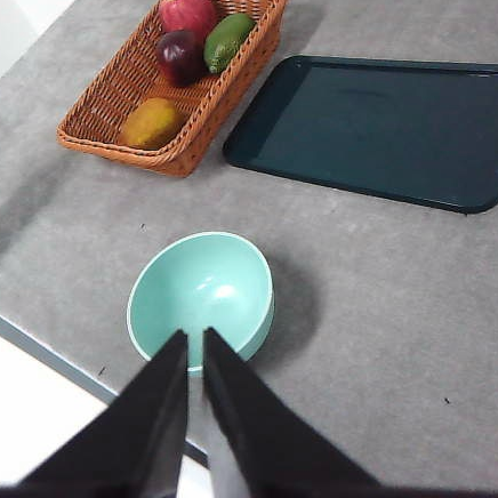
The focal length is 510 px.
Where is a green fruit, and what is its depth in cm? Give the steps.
Location: (223, 41)
Edges: (207, 64), (244, 14)
Apparent span = √((244 − 207)² + (64 − 14)²) = 62 px
Real span ≈ 7.0 cm
Distance = focal length × real span / apparent span = 510 × 7.0 / 62 = 57.6 cm
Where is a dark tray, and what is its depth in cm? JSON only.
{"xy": [424, 133], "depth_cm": 46.4}
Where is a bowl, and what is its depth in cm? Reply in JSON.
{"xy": [210, 280], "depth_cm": 44.8}
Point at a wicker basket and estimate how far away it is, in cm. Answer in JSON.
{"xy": [129, 80], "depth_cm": 65.3}
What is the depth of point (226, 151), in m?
0.554
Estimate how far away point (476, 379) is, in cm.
33.7
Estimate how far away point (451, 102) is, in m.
0.472
